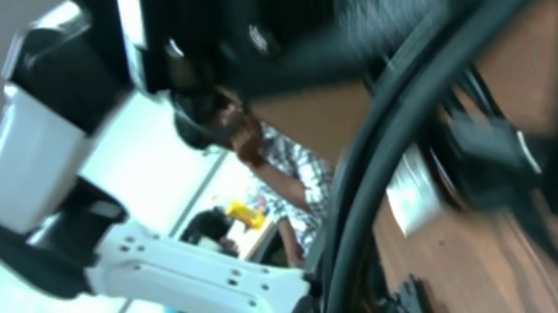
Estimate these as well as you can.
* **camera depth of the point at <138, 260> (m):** 0.438
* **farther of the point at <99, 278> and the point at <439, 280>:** point at <439, 280>
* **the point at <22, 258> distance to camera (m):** 0.422
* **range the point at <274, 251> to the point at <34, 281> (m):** 1.553
